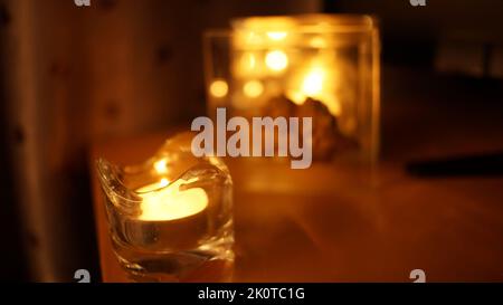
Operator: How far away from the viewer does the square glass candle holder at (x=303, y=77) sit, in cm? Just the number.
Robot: 46.0
